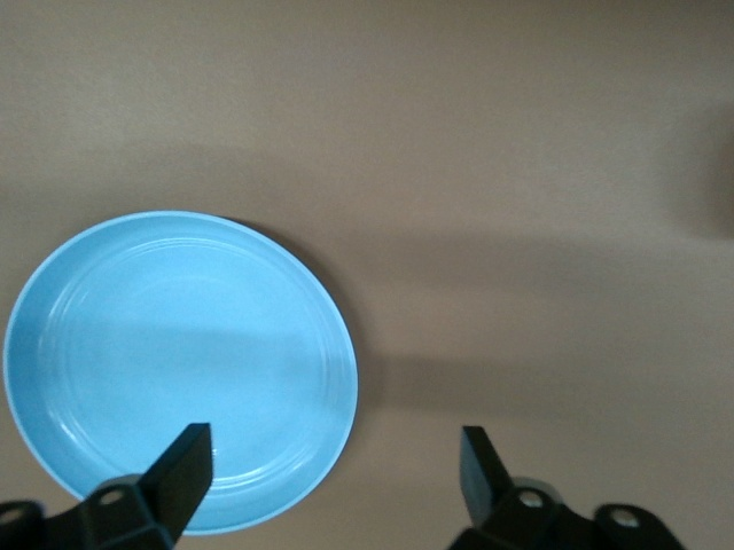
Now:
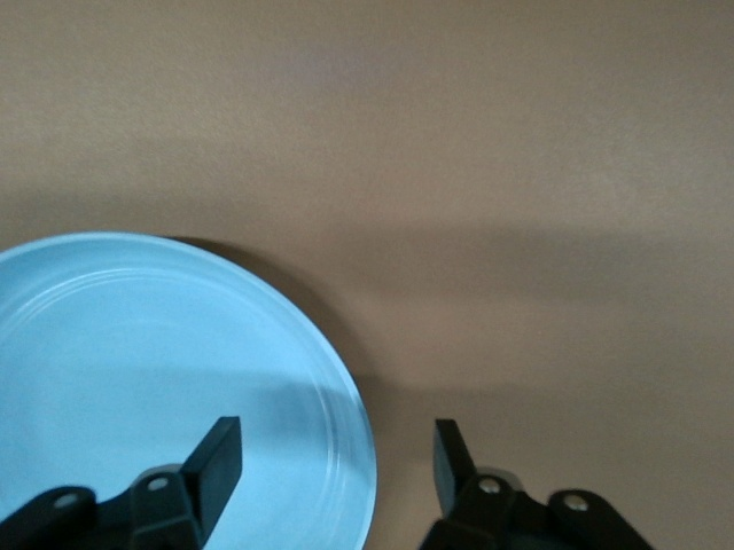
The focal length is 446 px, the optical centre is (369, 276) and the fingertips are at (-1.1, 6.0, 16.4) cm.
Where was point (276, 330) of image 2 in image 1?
[295, 300]
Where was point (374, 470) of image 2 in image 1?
[352, 416]
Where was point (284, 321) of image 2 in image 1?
[306, 292]
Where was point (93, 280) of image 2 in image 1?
[157, 245]
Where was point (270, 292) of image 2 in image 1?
[299, 267]
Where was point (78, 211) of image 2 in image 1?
[147, 196]
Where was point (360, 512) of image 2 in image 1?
[334, 445]
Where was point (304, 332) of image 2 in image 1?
[320, 303]
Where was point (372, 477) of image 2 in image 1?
[349, 420]
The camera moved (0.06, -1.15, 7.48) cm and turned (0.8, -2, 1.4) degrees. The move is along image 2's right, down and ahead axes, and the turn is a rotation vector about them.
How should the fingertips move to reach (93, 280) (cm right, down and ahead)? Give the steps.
Match in image 1: (157, 245)
Lens distortion: small
With the camera's turn undone = (157, 245) rotated by (-0.8, 2, -1.4) degrees = (175, 257)
Disparity in x = 175 − 93 = 82 px
Pixels from centre = 175 − 369 = -194 px
Depth = (focal length × move right − pixels from centre × move ahead) / disparity = (446 × 0.06 − (-194) × 7.48) / 82 = (26.76 − (-1451.12)) / 82 = 1477.88 / 82 = 18.0 cm
Right of the camera ≈ -11.3 cm
Down from the camera ≈ 0.1 cm
Offset = (right, down, depth) − fingertips = (-11.3, 0.1, 18.0) − (-1.1, 6.0, 16.4) = (-10.2, -5.9, 1.6) cm
Between the fingers? no
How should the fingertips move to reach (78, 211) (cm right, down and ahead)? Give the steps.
Match in image 1: (147, 196)
Lens distortion: small
With the camera's turn undone = (147, 196) rotated by (-0.8, 2, -1.4) degrees = (165, 209)
Disparity in x = 165 − 78 = 87 px
Pixels from centre = 165 − 369 = -204 px
Depth = (focal length × move right − pixels from centre × move ahead) / disparity = (446 × 0.06 − (-204) × 7.48) / 87 = (26.76 − (-1525.92)) / 87 = 1552.68 / 87 = 17.8 cm
Right of the camera ≈ -11.8 cm
Down from the camera ≈ -2.7 cm
Offset = (right, down, depth) − fingertips = (-11.8, -2.7, 17.8) − (-1.1, 6.0, 16.4) = (-10.7, -8.7, 1.4) cm
Between the fingers? no
